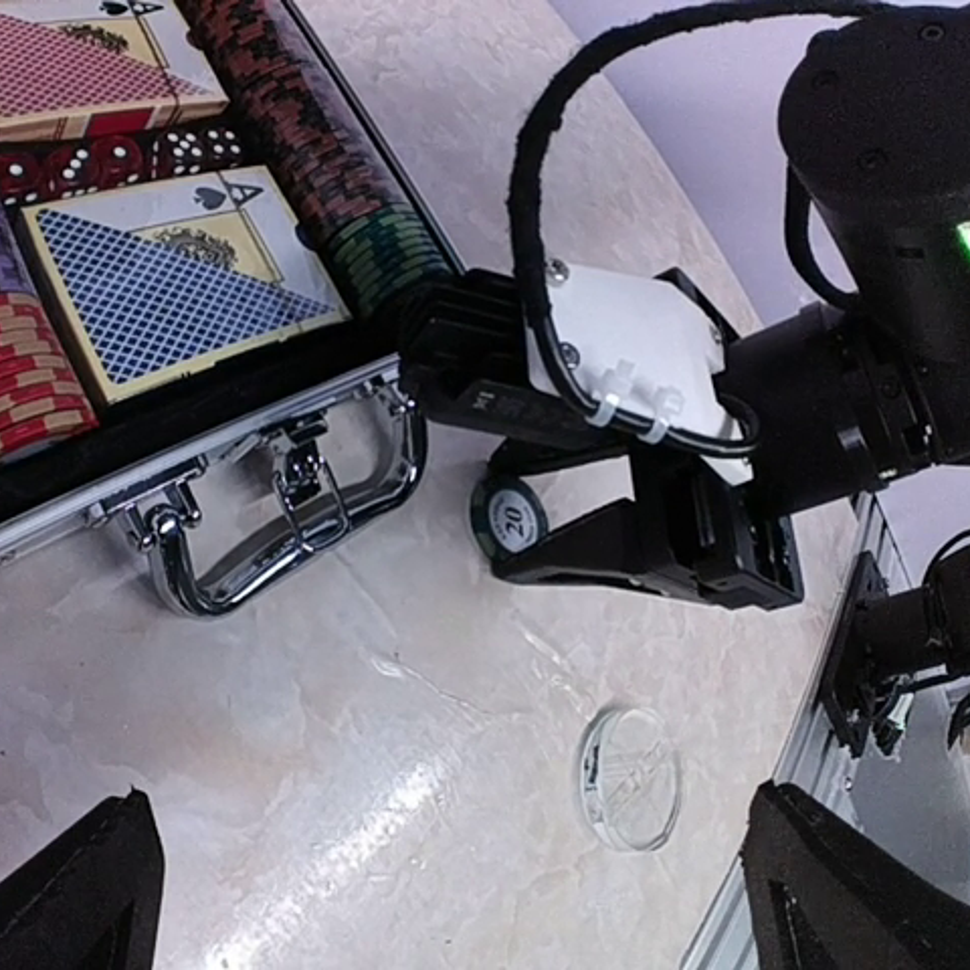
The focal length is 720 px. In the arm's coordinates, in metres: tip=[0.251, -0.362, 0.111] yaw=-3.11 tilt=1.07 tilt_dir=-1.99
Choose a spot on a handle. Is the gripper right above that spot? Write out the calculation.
Handle: pixel (310, 526)
Where the gripper would land: (201, 817)
Offset right in the picture ≈ 0.022 m
Offset up in the picture ≈ 0.084 m
Picture right, in the arm's axes = (cos(yaw), sin(yaw)) = (cos(-3.11), sin(-3.11)) = (-1.000, -0.032)
Picture up, in the arm's axes = (-sin(yaw), cos(yaw)) = (0.032, -1.000)
Move = offset right × picture right + offset up × picture up = 0.022 × (-1.000, -0.032) + 0.084 × (0.032, -1.000) = (-0.019, -0.085) m
Target = tip + move = (0.251, -0.362) + (-0.019, -0.085) = (0.232, -0.447) m
Length of the move = √((-0.019)² + (-0.085)²) = 0.087 m
Lined up (within 0.02 m)? 0.087 ≥ 0.02, so no
